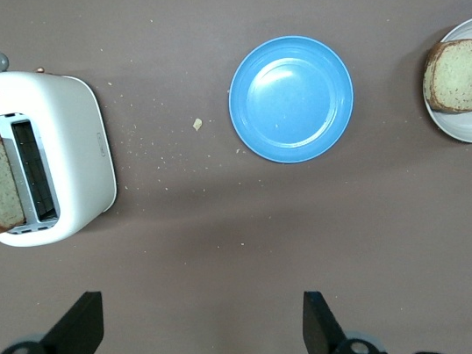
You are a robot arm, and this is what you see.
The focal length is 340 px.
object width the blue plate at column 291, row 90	19.8cm
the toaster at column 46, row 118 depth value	41.0cm
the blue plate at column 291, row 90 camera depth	55.3cm
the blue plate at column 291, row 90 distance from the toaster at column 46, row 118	36.2cm
